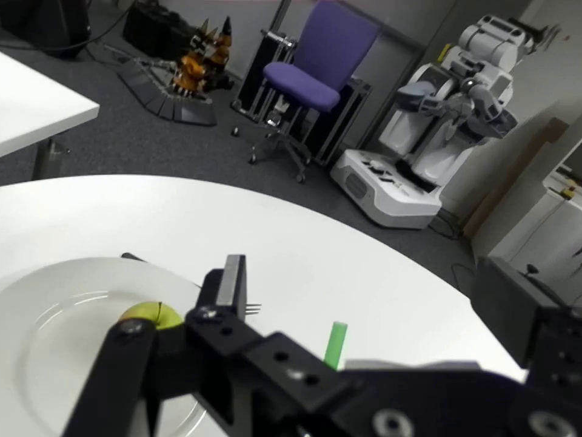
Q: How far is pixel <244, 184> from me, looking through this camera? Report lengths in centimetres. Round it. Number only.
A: 237
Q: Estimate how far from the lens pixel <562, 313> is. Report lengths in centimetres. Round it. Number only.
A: 12
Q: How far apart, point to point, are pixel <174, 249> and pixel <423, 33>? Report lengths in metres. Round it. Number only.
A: 3.49
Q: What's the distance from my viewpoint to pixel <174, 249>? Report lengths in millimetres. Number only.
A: 566
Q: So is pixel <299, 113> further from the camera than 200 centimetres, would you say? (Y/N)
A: Y.
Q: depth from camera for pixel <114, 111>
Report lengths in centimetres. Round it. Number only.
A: 236
